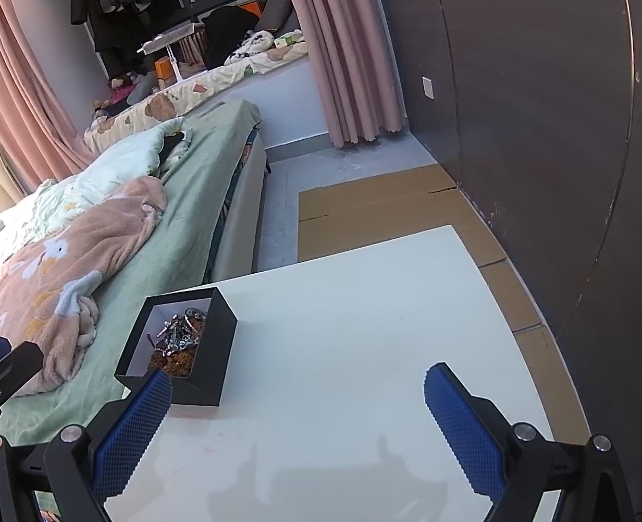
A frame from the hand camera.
Of the point at (x=491, y=87) and the point at (x=373, y=18), the lower depth value goes to the point at (x=491, y=87).
The point at (x=421, y=125) lies at roughly 5 ft from the camera.
Given the point at (x=380, y=139) and the point at (x=319, y=77), the farther one from the lens is the point at (x=380, y=139).
